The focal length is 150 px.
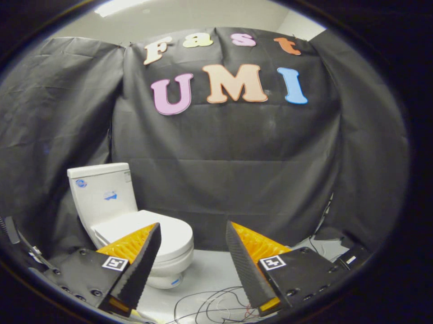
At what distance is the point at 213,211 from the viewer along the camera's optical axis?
33.66 inches

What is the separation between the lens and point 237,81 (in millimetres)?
738

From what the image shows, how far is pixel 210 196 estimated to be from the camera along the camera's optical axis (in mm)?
852

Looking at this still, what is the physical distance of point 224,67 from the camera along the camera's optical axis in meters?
0.734

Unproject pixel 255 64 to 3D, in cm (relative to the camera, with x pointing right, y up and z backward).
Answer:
(27.4, 71.3, -71.4)

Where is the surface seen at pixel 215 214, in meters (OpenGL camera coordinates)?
(0.003, -0.368, -0.854)

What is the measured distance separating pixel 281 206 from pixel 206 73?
3.395ft

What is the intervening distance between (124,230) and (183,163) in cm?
54.3

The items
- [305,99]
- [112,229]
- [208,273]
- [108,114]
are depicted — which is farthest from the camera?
[108,114]

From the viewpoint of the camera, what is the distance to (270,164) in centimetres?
81.1

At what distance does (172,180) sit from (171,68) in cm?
87.0

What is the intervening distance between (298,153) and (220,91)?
0.611 metres

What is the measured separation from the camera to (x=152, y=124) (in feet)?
2.850

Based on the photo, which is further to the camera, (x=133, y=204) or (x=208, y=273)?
(x=133, y=204)

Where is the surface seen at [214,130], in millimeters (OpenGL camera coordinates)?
(-6, 208, -826)

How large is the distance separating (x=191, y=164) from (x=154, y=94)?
606 mm

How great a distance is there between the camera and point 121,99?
0.851 metres

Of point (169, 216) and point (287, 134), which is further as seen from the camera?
point (169, 216)

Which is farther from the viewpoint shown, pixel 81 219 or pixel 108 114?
pixel 108 114

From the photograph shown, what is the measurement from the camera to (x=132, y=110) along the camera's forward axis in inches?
34.12

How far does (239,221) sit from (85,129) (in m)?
1.185

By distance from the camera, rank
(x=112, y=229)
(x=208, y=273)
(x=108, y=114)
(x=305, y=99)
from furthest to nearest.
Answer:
1. (x=108, y=114)
2. (x=305, y=99)
3. (x=208, y=273)
4. (x=112, y=229)

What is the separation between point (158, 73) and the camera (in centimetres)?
79.9
